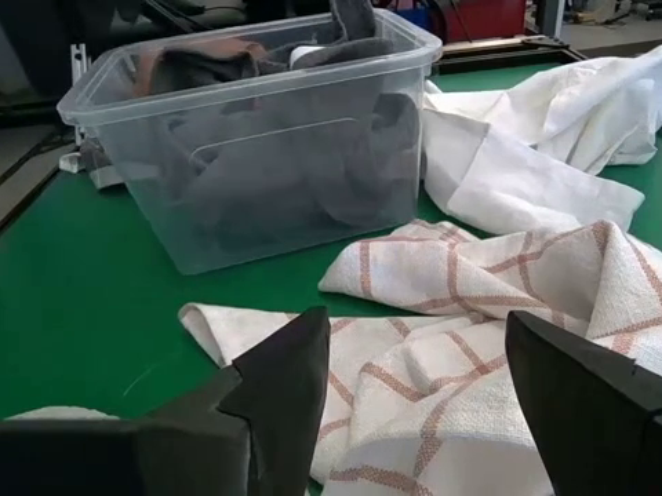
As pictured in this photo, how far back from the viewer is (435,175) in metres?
0.407

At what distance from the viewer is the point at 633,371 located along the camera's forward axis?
0.069 meters

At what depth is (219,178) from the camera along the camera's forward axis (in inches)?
12.97

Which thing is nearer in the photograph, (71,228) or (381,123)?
(381,123)

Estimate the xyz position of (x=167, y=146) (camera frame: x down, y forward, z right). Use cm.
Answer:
(-6.7, 30.7, -10.7)

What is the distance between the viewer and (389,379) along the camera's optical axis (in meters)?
0.225

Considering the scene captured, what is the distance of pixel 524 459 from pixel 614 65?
0.391 meters

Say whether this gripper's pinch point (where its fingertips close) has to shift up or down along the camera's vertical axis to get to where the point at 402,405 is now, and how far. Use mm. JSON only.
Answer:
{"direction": "down", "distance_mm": 56}

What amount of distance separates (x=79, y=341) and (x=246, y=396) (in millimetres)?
325

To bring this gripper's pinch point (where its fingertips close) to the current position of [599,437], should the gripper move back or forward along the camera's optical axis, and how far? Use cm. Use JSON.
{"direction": "back", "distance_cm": 4.1}

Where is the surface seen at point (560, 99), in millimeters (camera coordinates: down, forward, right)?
(-135, 391, 209)

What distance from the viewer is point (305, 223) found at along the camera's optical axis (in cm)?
37.3

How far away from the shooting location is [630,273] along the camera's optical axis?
0.201m

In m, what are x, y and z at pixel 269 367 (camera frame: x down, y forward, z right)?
(0.019, 0.074, -0.010)

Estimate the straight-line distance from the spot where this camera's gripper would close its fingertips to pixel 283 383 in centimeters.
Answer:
4.5

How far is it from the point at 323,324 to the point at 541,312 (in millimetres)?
193

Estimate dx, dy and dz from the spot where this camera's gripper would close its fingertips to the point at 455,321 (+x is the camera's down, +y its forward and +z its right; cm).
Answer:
(2.8, 17.2, 5.9)

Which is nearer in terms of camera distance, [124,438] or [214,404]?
[124,438]

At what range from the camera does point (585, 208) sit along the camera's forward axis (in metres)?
0.365

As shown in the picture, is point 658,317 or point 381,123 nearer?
point 658,317

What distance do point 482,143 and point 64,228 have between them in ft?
1.370

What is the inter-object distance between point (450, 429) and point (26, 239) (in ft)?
1.548

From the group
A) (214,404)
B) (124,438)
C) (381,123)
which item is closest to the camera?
(124,438)

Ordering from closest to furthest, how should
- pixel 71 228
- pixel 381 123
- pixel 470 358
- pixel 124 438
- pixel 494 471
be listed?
pixel 124 438 < pixel 494 471 < pixel 470 358 < pixel 381 123 < pixel 71 228

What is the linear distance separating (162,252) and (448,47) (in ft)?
2.039

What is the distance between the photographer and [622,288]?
0.650 ft

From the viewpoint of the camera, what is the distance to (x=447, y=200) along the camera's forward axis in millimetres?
399
